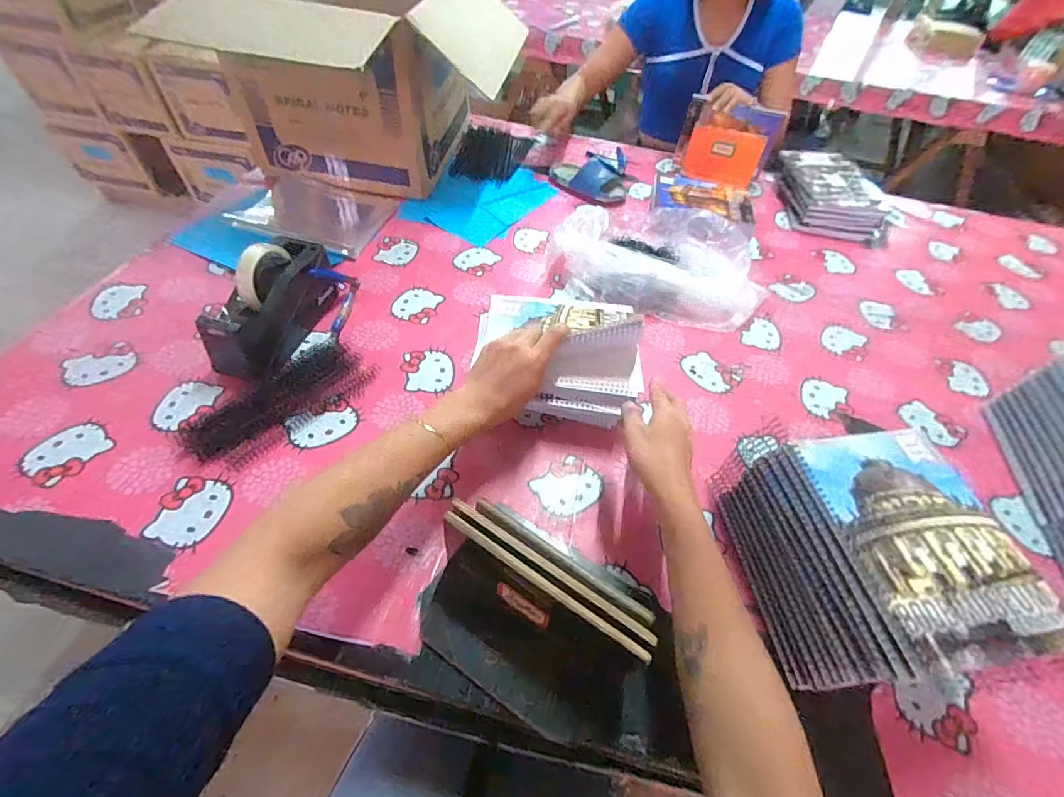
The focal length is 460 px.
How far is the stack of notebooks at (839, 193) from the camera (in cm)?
99.6
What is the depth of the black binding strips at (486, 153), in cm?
108.8
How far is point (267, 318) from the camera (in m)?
0.585
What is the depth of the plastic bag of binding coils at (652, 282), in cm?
78.9
